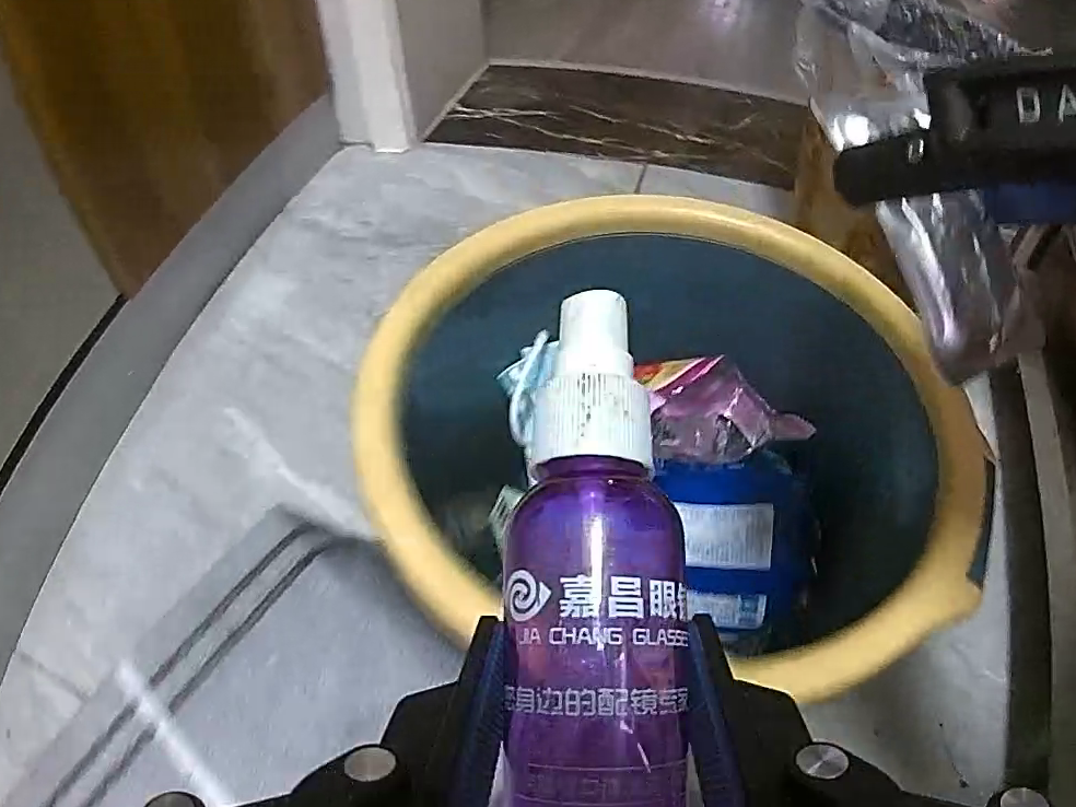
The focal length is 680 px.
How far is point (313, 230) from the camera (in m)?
0.725
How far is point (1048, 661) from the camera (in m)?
0.453
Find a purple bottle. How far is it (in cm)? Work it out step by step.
Position in the image: (595, 540)
Edge pixels: (512, 638), (688, 638)
Apparent span = 688 - 512 = 176 px
Real span ≈ 2.9 cm
Depth = focal length × real span / apparent span = 680 × 2.9 / 176 = 11.2 cm
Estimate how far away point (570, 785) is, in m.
0.097
